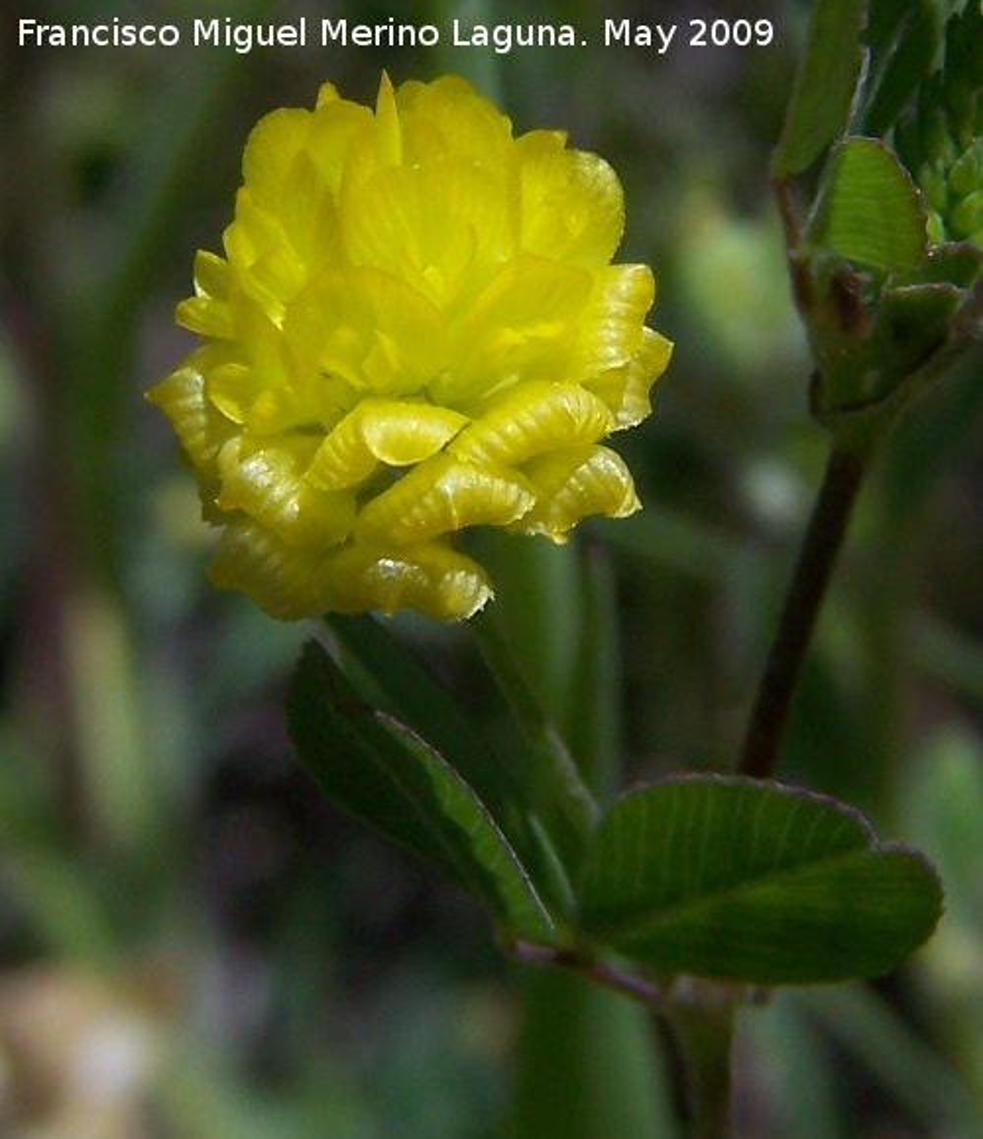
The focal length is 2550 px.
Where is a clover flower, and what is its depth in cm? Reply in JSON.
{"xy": [407, 353], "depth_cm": 6.7}
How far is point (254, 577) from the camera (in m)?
0.065
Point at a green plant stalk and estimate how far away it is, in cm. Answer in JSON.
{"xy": [805, 606], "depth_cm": 7.1}
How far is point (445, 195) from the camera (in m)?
0.066
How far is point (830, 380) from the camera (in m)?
0.068
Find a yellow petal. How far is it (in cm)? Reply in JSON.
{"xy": [443, 502], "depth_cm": 6.3}
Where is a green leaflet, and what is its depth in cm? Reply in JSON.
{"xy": [753, 886], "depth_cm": 6.8}
